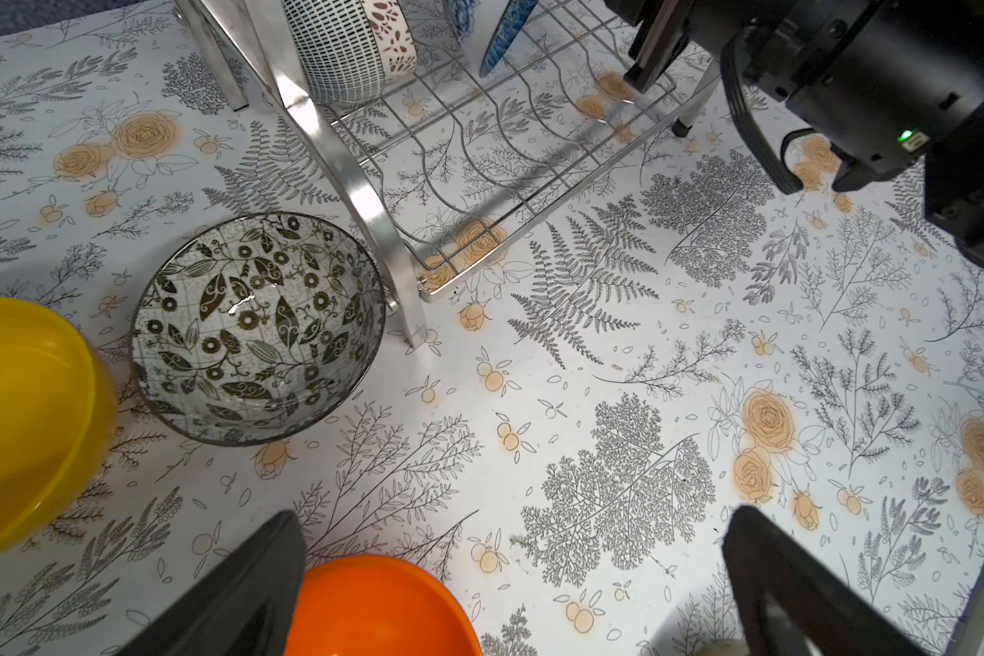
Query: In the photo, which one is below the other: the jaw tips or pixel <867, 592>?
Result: Pixel <867, 592>
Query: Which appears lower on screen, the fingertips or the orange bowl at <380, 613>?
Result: The orange bowl at <380, 613>
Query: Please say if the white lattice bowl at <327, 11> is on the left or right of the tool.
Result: Left
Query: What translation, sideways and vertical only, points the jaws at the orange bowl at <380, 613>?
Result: 6.4 cm left, 14.4 cm down
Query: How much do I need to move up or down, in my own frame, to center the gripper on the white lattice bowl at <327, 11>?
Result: 10.4 cm up
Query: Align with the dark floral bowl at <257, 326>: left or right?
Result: Left
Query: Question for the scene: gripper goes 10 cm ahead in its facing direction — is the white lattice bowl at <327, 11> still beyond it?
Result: Yep
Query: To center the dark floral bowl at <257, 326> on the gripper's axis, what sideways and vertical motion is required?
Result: 15.5 cm left, 5.5 cm down
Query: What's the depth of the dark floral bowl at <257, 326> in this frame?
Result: About 26.5 cm
